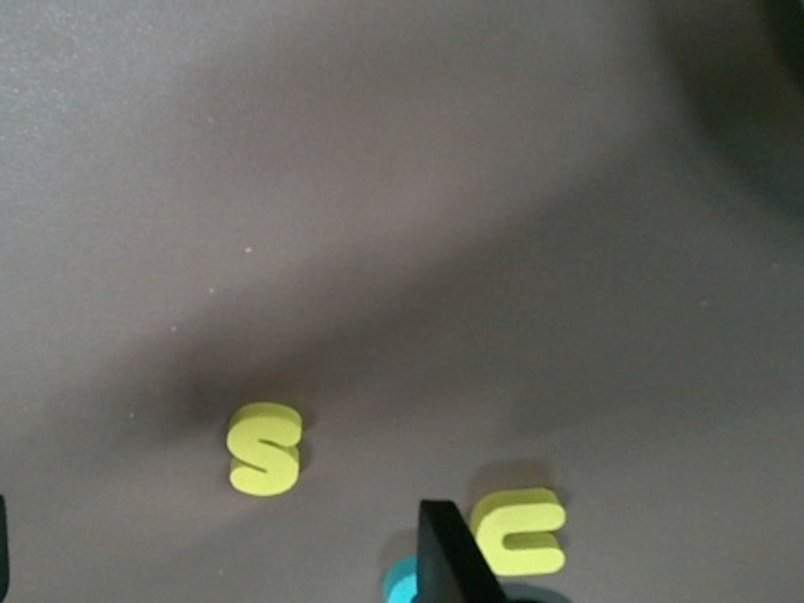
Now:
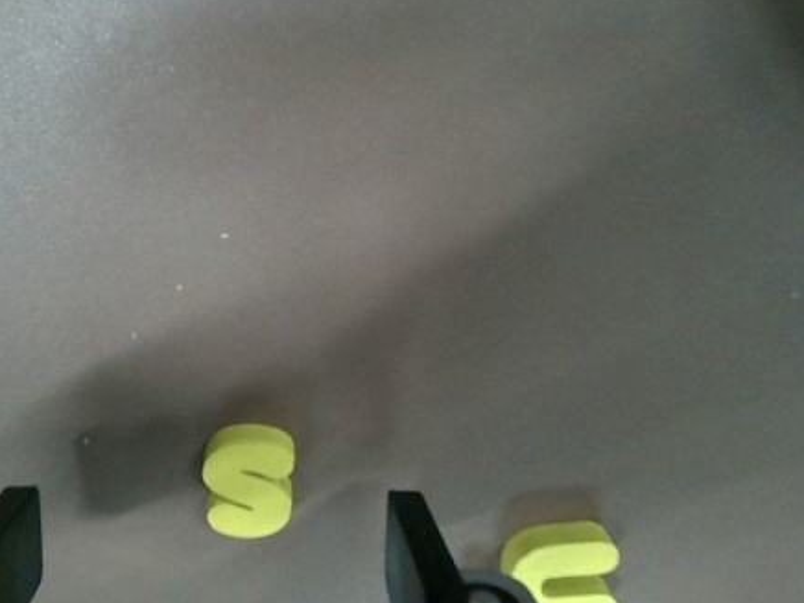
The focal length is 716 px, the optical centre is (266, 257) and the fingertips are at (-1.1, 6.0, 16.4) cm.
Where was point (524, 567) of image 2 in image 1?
[488, 523]
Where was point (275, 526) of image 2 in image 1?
[285, 486]
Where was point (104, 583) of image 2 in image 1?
[141, 534]
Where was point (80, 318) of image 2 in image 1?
[131, 314]
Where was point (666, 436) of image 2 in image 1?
[605, 418]
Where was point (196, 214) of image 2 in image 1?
[226, 232]
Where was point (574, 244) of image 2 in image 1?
[532, 256]
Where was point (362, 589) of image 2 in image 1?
[356, 543]
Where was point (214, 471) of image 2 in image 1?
[236, 439]
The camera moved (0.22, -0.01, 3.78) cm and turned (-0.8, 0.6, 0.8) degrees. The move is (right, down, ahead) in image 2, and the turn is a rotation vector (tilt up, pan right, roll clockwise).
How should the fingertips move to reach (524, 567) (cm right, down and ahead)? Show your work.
Same point in image 1: (488, 523)
Lens distortion: small
Corrected for the turn = (488, 523) rotated by (0.8, -0.6, -0.8) degrees = (482, 508)
Disparity in y = 508 - 567 = -59 px
Pixels from centre = 508 - 257 = 251 px
Depth = (focal length * move down - pixels from centre * move ahead) / disparity = (716 * (-0.01) - 251 * 3.78) / (-59) = (-7.16 - 948.78) / (-59) = -955.94 / (-59) = 16.2 cm
Right of the camera = (x - centre x) * depth / focal length = (524 - 266) * 16.2 / 716 = 5.8 cm
Down from the camera = (y - centre y) * depth / focal length = (567 - 257) * 16.2 / 716 = 7.0 cm
Offset = (right, down, depth) - fingertips = (5.8, 7.0, 16.2) - (-1.1, 6.0, 16.4) = (6.9, 1.0, -0.2) cm
Between the fingers? no
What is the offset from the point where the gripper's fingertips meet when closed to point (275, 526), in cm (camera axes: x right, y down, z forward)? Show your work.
Same point in image 1: (285, 486)
Lens distortion: small
Corrected for the turn = (285, 486) rotated by (0.8, -0.6, -0.8) degrees = (281, 475)
Disparity in y = 475 - 526 = -51 px
Pixels from centre = 475 - 257 = 218 px
Depth = (focal length * move down - pixels from centre * move ahead) / disparity = (716 * (-0.01) - 218 * 3.78) / (-51) = (-7.16 - 824.04) / (-51) = -831.2 / (-51) = 16.3 cm
Right of the camera = (x - centre x) * depth / focal length = (275 - 266) * 16.3 / 716 = 0.2 cm
Down from the camera = (y - centre y) * depth / focal length = (526 - 257) * 16.3 / 716 = 6.1 cm
Offset = (right, down, depth) - fingertips = (0.2, 6.1, 16.3) - (-1.1, 6.0, 16.4) = (1.3, 0.1, -0.1) cm
Between the fingers? yes
